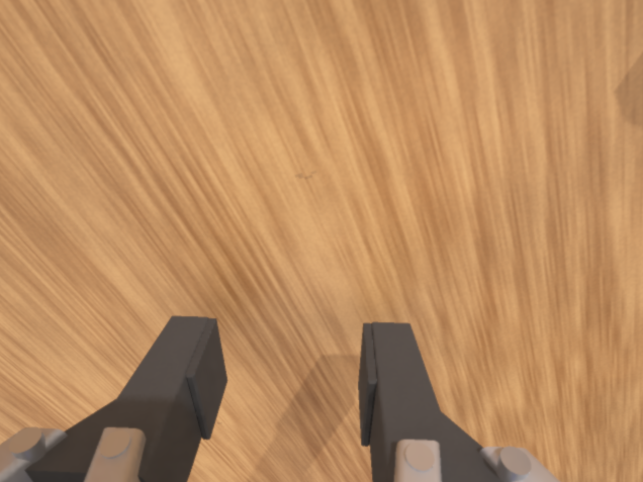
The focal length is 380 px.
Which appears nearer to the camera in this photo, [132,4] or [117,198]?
[132,4]

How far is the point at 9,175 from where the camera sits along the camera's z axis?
0.088 metres

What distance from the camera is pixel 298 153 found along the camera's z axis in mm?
82

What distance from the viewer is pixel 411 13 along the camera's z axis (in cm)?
6.8

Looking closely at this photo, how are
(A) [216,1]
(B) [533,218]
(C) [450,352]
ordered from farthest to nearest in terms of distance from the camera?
(C) [450,352] → (B) [533,218] → (A) [216,1]

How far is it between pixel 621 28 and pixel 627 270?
5.7 cm

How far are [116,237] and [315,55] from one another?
6.5cm

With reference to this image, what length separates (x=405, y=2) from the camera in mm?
67

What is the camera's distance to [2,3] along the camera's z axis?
0.069 m

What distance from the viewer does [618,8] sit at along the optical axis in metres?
0.066

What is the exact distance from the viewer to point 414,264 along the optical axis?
0.096 metres

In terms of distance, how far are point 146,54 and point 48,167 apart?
3.7cm

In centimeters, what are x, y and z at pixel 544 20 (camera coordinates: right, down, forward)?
(3.9, -3.9, 6.7)

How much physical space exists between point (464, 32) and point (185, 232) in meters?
0.074

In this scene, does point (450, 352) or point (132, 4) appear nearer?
point (132, 4)

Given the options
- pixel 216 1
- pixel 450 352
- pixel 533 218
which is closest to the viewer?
pixel 216 1

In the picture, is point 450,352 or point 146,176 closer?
point 146,176

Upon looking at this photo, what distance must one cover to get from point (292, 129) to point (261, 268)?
0.037 metres

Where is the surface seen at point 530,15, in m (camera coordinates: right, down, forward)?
(0.037, -0.039, 0.067)

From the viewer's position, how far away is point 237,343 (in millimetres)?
114

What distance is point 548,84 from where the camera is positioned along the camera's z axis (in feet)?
0.239

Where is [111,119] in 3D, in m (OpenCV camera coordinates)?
(-0.044, -0.025, 0.080)
